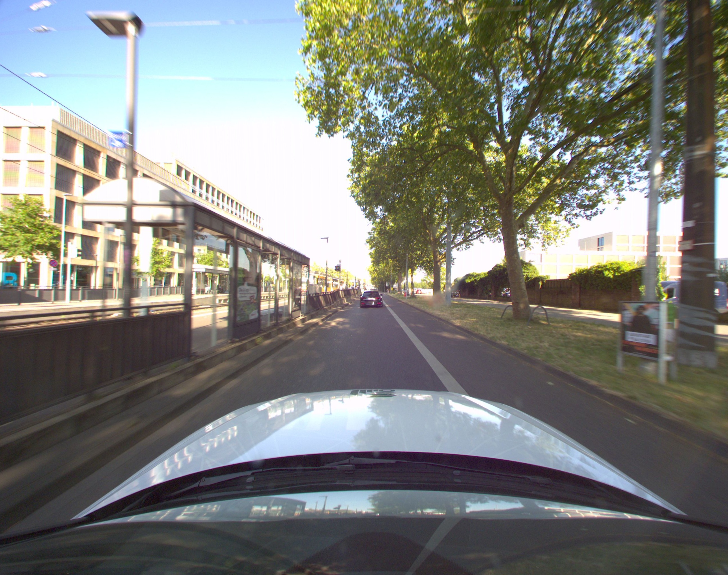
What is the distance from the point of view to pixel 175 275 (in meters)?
49.5

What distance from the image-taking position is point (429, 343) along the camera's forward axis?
7340mm

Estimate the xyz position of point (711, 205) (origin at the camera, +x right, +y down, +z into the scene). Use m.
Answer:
(6.61, -1.52, 5.25)

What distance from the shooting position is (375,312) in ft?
54.2

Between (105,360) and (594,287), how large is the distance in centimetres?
2428

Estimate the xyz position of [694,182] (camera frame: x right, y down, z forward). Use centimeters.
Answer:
(641, -201, 536)

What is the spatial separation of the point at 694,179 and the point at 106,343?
32.8ft

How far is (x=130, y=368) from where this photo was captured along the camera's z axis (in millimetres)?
3375

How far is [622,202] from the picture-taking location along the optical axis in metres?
14.4

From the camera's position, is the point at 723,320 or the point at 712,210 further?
the point at 723,320

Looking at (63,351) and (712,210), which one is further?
(712,210)

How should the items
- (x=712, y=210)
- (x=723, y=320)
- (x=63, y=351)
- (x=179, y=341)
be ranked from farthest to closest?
(x=723, y=320) → (x=712, y=210) → (x=179, y=341) → (x=63, y=351)

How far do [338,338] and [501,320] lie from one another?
23.8 feet

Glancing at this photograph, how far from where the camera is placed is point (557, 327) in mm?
9702

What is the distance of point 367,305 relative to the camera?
23.8m

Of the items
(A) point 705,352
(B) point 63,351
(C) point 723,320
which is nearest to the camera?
(B) point 63,351

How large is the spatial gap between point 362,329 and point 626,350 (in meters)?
7.05

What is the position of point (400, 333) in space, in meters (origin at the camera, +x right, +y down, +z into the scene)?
(1.05, 1.55, 9.01)

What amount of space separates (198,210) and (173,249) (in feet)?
180

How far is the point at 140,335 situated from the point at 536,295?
2870 centimetres

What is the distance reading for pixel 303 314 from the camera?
1140cm

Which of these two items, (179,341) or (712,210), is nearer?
(179,341)

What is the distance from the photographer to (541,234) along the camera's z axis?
2549 centimetres
